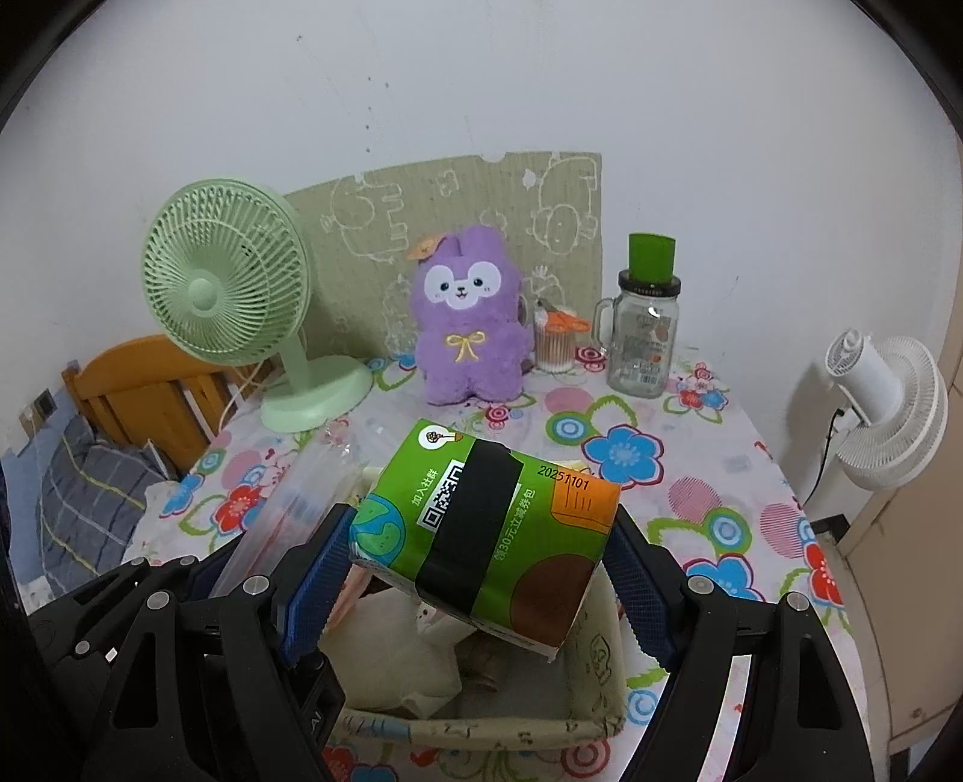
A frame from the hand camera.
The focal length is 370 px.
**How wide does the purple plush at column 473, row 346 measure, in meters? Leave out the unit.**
0.121

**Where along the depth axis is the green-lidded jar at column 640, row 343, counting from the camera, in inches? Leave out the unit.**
14.8

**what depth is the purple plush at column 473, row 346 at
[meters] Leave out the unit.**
0.405

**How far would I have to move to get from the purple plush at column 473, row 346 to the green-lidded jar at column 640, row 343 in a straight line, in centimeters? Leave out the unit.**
18.5

